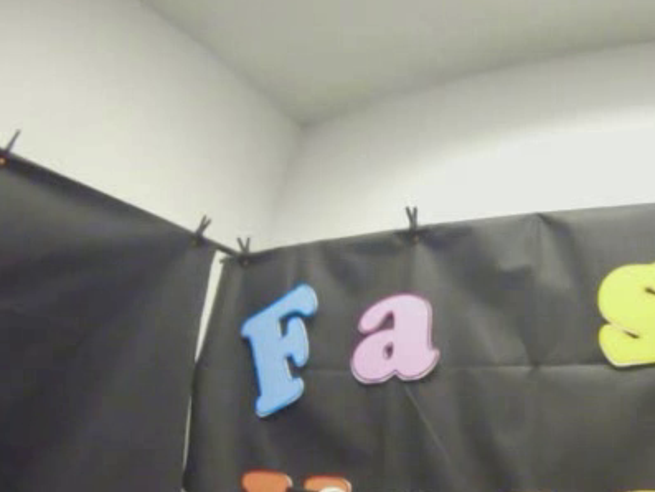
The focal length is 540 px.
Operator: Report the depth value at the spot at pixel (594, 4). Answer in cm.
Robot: 146.3 cm
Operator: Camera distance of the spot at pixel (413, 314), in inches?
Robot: 40.2 in
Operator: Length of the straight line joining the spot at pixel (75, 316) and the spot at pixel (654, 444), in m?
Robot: 1.191 m
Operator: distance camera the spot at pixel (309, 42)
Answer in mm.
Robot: 2121 mm
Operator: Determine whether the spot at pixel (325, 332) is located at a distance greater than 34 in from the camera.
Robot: yep
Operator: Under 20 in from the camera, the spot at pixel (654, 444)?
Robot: nope
